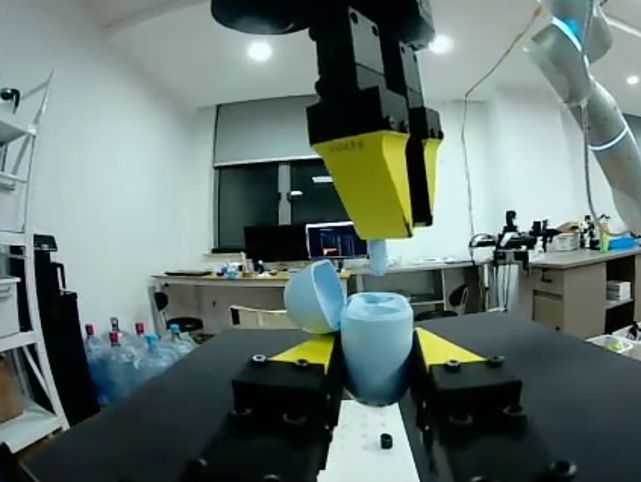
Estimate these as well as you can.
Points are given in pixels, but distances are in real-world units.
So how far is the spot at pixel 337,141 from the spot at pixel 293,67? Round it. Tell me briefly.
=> Somewhere around 9 ft.
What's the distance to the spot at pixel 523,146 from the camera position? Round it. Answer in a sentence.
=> The spot at pixel 523,146 sits about 9 ft away.
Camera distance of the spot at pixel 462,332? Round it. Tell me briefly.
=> Around 2 ft.
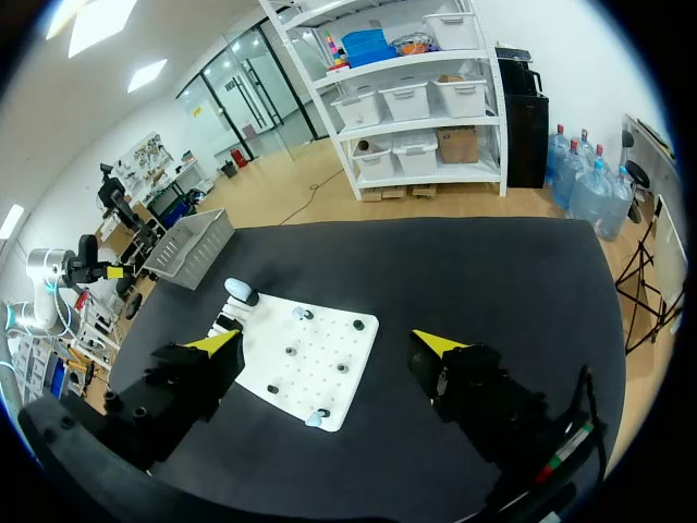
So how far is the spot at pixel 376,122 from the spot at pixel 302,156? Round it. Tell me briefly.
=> Somewhere around 7 ft.
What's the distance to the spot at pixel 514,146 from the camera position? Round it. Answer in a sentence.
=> The spot at pixel 514,146 sits about 3 ft away.
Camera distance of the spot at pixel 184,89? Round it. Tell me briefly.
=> Around 10 ft.
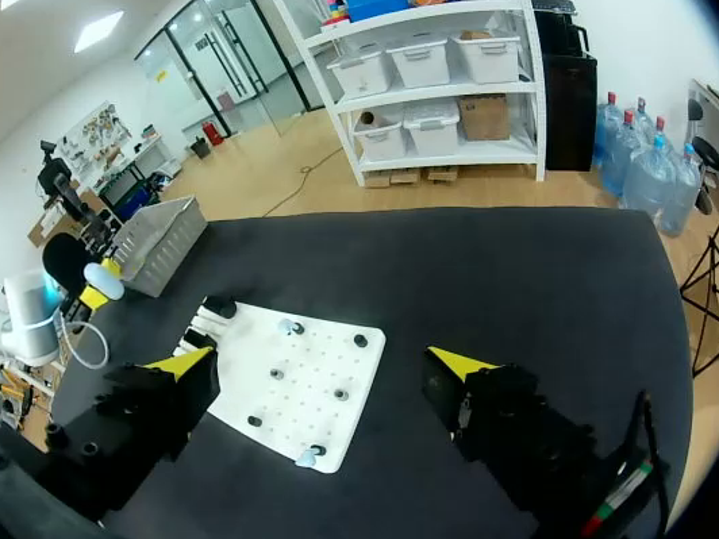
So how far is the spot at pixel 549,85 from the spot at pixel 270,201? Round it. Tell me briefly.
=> Somewhere around 7 ft.
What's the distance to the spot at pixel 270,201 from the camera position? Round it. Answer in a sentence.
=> The spot at pixel 270,201 sits about 7 ft away.
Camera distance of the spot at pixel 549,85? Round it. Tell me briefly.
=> Around 3 ft.
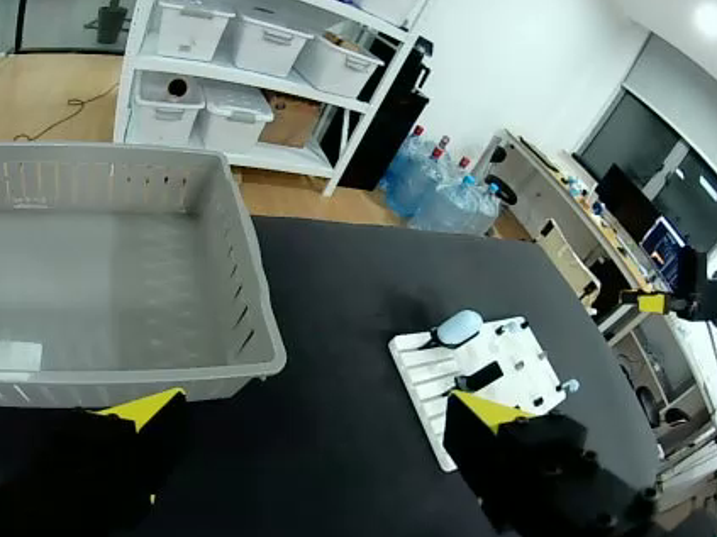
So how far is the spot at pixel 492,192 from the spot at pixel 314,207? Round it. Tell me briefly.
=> Somewhere around 4 ft.
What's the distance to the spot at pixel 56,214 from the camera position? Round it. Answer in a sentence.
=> The spot at pixel 56,214 sits about 1 ft away.
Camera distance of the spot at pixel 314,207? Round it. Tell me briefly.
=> Around 6 ft.
